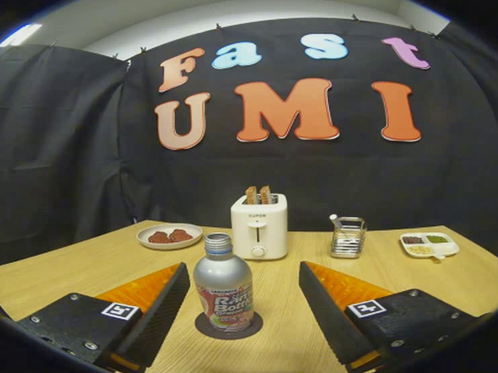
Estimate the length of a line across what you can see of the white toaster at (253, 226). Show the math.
Physical size ≈ 13.3 cm
Endpoints: (232, 226), (287, 226)
Apparent size = 287 - 232 = 55 px
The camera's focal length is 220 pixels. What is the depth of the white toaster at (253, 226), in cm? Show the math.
Distance = focal length * physical size / apparent size = 220 * 13.3 / 55 = 53.2 cm
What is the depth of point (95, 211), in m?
0.842
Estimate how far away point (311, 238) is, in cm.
60.4
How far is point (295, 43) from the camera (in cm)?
64.2
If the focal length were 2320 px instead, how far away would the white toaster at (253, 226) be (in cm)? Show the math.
Distance = focal length * physical size / apparent size = 2320 * 13.3 / 55 = 561.0 cm
